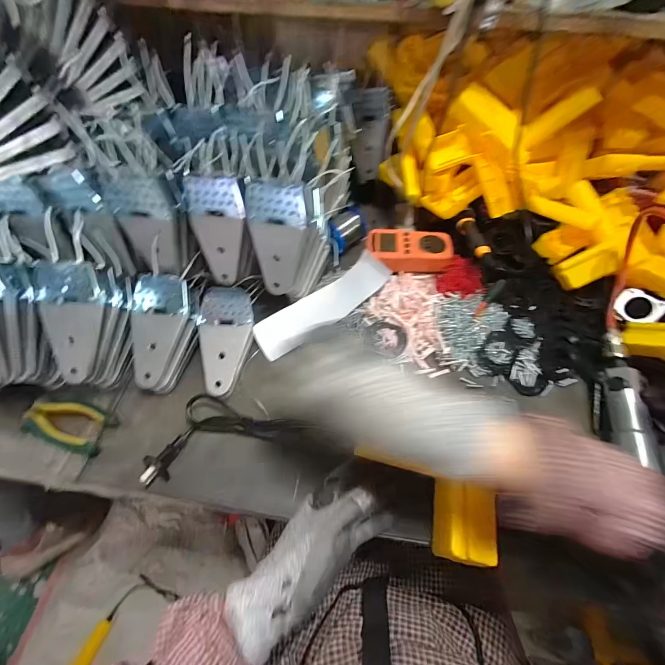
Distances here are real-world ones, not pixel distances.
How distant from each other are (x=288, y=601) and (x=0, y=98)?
523mm

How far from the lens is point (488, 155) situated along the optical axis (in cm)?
47.1

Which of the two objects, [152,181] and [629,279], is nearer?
[152,181]

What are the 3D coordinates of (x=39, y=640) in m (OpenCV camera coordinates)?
(-0.768, 0.808, 0.849)

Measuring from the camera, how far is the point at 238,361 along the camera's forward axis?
423mm

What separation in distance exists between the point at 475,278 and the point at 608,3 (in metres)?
0.32

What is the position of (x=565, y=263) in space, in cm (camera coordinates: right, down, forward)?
(34.4, -10.2, 47.7)

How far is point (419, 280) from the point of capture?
0.51 metres

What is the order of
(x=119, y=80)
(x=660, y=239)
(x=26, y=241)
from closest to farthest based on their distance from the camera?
(x=26, y=241), (x=119, y=80), (x=660, y=239)

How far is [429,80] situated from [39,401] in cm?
64.2

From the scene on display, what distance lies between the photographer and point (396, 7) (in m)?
0.39

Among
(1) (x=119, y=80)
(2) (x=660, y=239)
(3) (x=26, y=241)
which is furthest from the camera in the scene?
(2) (x=660, y=239)

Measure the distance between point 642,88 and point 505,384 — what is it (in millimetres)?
449

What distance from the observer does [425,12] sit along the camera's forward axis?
1.247 ft

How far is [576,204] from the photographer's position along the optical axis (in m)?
0.48

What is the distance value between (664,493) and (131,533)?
1.22 meters

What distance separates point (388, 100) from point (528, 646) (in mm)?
1345

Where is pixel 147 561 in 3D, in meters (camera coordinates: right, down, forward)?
(-0.547, 0.677, 0.959)

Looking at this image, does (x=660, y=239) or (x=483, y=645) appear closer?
(x=483, y=645)

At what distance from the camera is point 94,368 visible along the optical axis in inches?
15.18

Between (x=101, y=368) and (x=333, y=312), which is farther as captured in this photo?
(x=333, y=312)

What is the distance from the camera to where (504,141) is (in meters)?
0.45

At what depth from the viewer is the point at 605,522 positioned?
0.21 m
